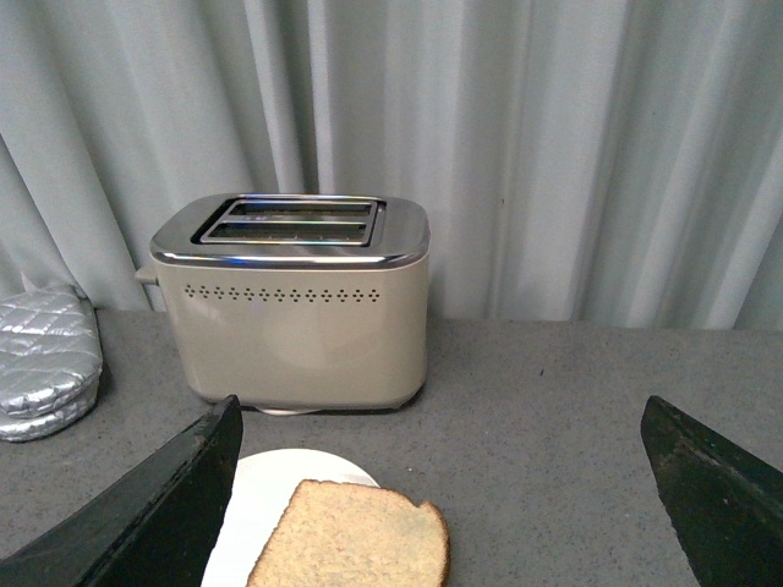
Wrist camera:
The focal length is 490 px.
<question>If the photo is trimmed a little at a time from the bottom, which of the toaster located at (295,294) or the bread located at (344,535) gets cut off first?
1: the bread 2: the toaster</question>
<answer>1</answer>
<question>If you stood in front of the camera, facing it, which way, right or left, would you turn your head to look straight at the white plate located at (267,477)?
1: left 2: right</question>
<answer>2</answer>
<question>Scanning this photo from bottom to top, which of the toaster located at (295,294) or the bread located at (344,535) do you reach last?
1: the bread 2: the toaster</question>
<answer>2</answer>
